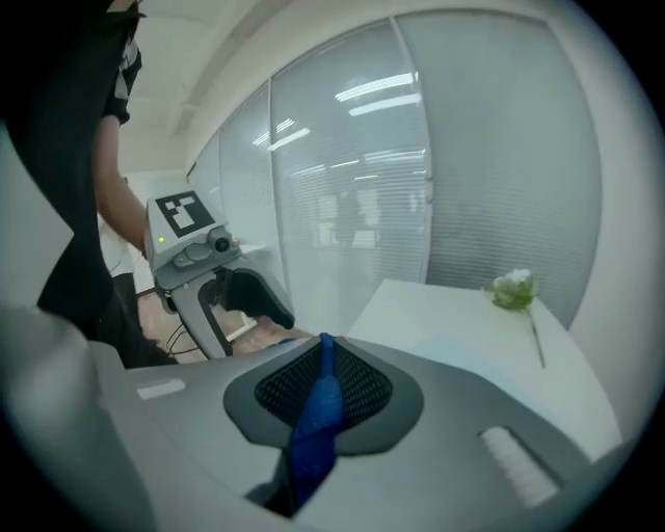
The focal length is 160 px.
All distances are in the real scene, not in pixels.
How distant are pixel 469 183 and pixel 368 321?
803 mm

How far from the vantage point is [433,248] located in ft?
2.404

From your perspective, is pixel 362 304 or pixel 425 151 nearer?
pixel 425 151

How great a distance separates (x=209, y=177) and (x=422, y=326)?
3.092 m

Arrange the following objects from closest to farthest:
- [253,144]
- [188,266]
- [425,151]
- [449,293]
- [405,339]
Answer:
[188,266] < [405,339] < [449,293] < [425,151] < [253,144]

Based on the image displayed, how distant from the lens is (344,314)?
3.824 feet

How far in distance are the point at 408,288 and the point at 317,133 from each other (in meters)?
1.135

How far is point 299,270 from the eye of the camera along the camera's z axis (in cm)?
131.5

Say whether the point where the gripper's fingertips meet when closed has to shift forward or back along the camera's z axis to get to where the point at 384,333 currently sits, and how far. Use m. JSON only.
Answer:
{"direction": "forward", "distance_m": 0.227}

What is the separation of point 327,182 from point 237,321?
5.652 feet

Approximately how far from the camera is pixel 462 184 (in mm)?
582

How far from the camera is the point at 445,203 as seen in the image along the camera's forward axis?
65.2 cm

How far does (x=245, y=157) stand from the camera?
4.531 ft

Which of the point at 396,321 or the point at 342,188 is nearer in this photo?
the point at 396,321

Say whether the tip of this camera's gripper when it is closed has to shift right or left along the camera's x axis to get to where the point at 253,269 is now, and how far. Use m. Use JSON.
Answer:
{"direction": "left", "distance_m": 0.089}

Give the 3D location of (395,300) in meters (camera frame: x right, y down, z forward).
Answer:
(0.203, 0.125, 0.462)

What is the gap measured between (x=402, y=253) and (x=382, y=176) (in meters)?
0.446

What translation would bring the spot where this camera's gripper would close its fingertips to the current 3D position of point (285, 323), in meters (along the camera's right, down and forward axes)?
(-0.050, 0.025, 0.077)

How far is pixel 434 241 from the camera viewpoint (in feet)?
2.373

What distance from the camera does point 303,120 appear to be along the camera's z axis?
3.085ft

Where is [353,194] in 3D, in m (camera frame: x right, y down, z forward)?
(0.141, -0.404, 0.906)

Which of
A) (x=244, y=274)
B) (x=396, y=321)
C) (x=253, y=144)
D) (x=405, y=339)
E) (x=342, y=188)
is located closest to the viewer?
(x=244, y=274)

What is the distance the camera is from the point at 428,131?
23.32 inches

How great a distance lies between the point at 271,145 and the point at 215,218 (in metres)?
1.456

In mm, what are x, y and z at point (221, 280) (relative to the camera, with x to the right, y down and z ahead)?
(-134, 23, 169)

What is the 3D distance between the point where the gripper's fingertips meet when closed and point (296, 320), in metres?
1.548

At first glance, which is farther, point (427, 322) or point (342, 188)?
point (342, 188)
